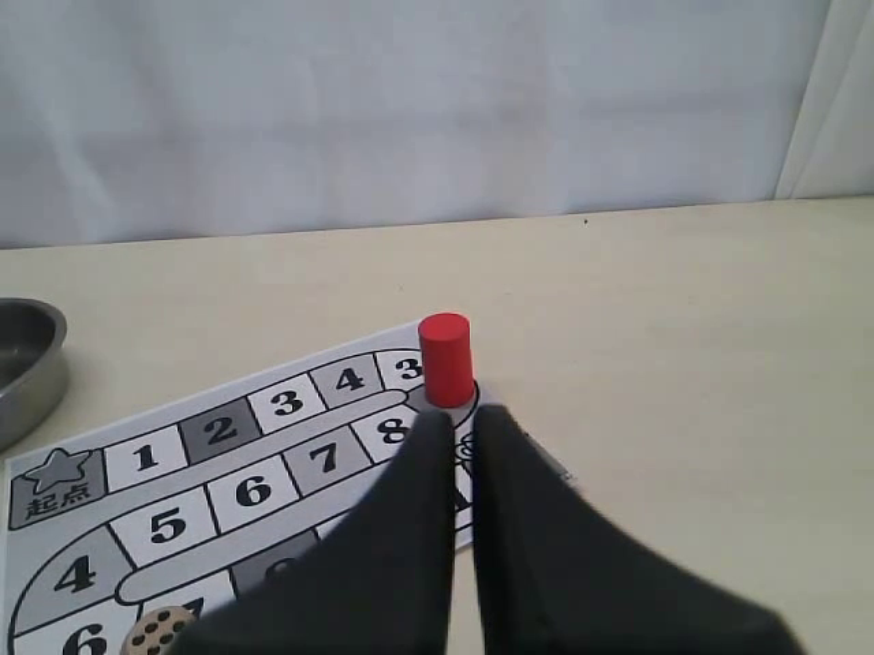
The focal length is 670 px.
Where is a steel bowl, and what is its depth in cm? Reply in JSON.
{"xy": [34, 378], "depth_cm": 44.2}
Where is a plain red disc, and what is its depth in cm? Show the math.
Location: (444, 333)
Endpoints: (442, 313), (450, 407)
Size in pixels = √((450 - 442)² + (407 - 313)²) = 94 px
Actual size ≈ 6.2 cm
Distance = focal length × actual size / size in pixels = 670 × 6.2 / 94 = 44.2 cm
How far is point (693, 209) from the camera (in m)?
0.70
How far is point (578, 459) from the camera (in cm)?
39.7
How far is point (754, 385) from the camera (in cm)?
44.6
